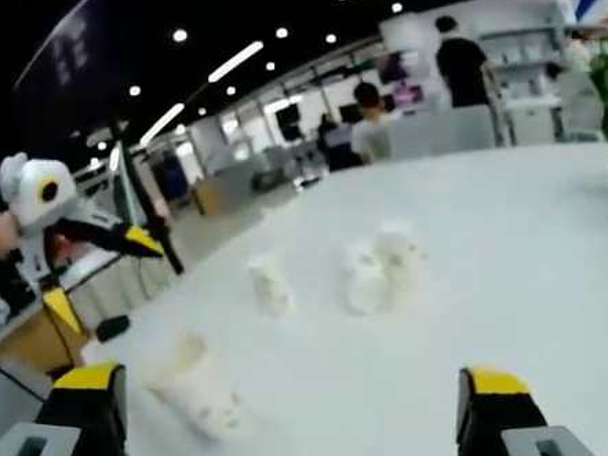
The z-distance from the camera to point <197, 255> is 3.61 m.
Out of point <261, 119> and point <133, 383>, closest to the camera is point <133, 383>.
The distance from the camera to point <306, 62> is 4.90 m.
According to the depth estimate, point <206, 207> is 4.98 m from the camera.
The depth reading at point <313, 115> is 5.07 m.
